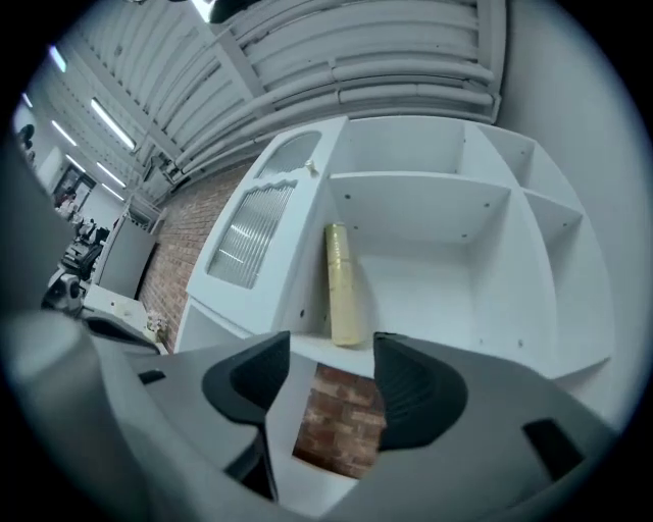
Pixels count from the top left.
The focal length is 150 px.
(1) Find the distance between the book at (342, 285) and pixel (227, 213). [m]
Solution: 0.360
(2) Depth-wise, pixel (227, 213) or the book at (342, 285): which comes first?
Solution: book at (342, 285)
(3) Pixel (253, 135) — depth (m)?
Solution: 1.103
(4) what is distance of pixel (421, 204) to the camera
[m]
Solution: 0.301
